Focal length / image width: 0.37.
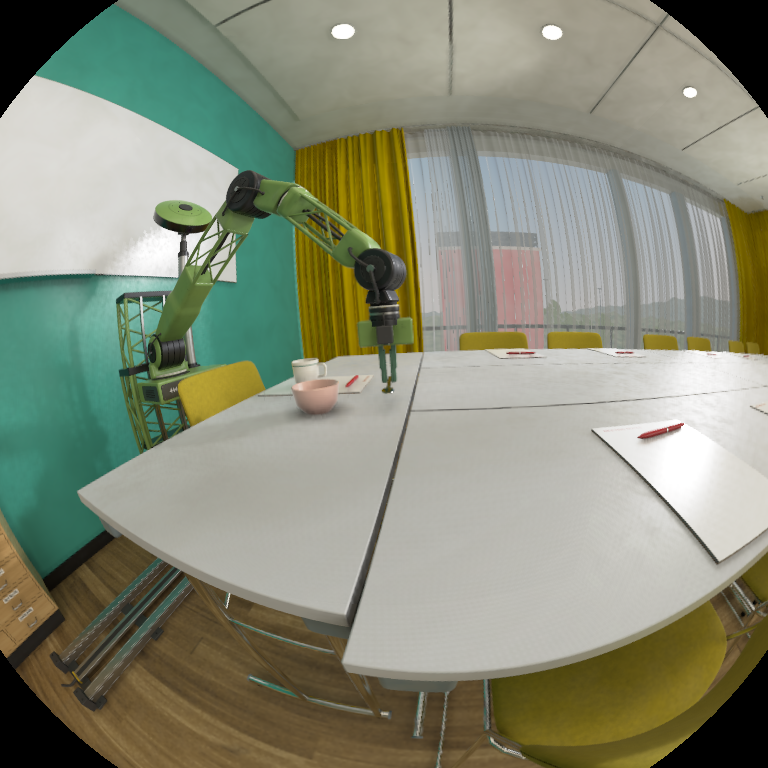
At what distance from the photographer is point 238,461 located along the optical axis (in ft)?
1.168

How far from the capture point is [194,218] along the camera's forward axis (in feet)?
3.105

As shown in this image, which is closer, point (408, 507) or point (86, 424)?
point (408, 507)

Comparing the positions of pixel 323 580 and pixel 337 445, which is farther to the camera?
pixel 337 445

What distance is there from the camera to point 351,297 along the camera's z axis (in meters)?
3.296

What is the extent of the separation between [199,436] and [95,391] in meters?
1.271

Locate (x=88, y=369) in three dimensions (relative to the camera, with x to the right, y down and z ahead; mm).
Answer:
(-1540, -76, 882)

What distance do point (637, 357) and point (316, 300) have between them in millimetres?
3286

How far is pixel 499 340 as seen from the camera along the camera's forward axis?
1.583m

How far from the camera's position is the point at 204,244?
5.568 feet

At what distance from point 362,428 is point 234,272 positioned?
2.347 m

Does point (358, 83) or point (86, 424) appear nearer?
point (86, 424)

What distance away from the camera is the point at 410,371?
3.021 feet

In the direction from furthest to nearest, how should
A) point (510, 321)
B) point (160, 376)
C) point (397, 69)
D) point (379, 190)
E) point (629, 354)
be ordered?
point (510, 321) > point (379, 190) > point (397, 69) > point (629, 354) > point (160, 376)

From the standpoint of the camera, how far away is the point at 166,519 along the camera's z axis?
8.42 inches

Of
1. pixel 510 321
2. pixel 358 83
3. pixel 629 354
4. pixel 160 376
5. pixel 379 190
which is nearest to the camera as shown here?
pixel 160 376

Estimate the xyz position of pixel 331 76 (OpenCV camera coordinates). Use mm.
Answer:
(-524, -3068, 1552)

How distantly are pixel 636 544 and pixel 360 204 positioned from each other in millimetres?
3780

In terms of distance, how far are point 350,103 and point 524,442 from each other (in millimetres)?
3732

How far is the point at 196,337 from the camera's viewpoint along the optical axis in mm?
1750

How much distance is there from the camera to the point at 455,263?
71.723 feet

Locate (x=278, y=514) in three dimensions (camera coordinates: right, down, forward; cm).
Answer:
(-10.4, 12.9, 24.4)

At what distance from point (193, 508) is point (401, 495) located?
9.13 inches
